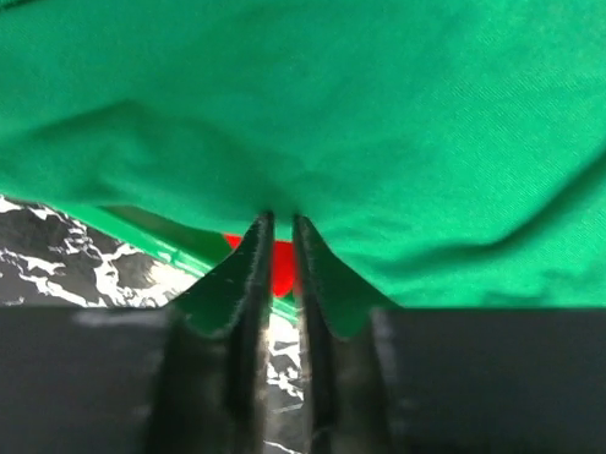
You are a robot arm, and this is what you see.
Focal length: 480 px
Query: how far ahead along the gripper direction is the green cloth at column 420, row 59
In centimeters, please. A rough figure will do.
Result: 3cm
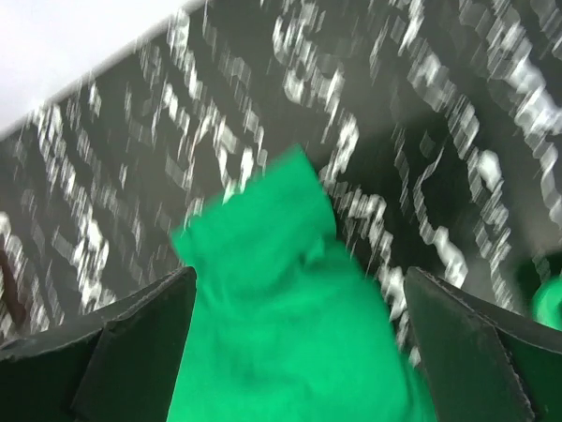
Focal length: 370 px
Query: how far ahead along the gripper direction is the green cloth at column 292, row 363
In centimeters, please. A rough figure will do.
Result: 4cm
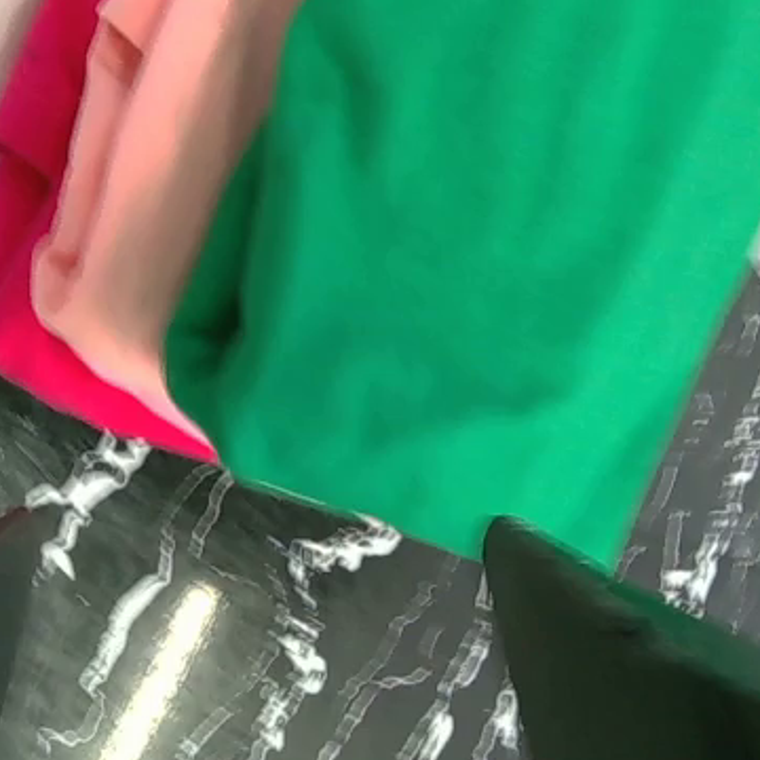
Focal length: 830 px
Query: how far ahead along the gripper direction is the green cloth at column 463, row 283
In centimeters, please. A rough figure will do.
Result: 8cm
